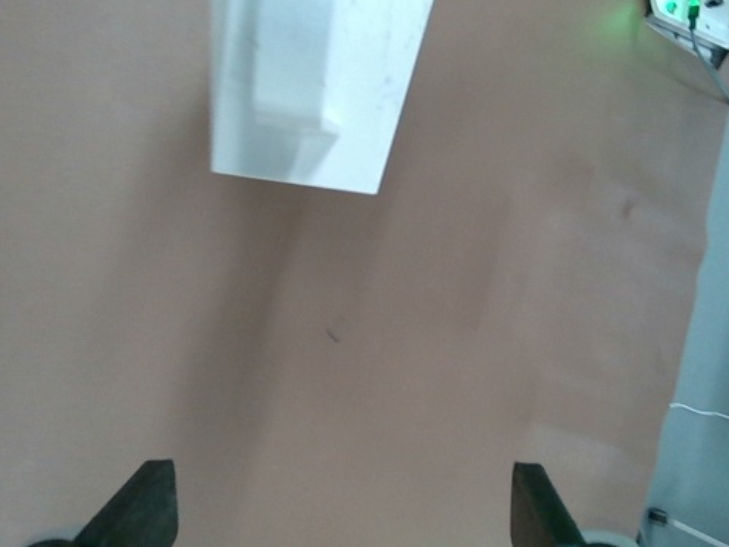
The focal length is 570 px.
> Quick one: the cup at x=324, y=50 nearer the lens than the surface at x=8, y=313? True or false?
True.
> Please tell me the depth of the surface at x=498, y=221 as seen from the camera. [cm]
69.6 centimetres.
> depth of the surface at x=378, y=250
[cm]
63.6 centimetres.
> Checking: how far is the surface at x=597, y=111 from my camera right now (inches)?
30.1 inches.
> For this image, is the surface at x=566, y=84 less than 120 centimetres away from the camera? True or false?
True.
